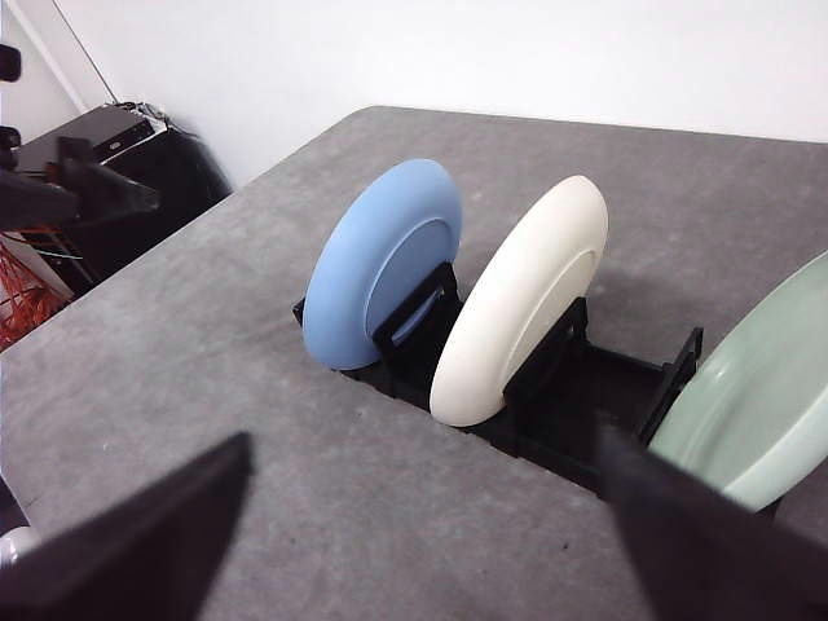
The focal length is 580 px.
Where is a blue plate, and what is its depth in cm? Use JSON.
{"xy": [397, 232], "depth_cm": 43.8}
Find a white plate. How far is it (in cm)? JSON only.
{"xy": [545, 264], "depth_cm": 35.1}
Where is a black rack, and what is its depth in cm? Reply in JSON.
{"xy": [573, 387], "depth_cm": 47.2}
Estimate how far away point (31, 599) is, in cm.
6.6
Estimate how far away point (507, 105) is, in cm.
88.1
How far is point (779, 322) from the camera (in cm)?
38.4
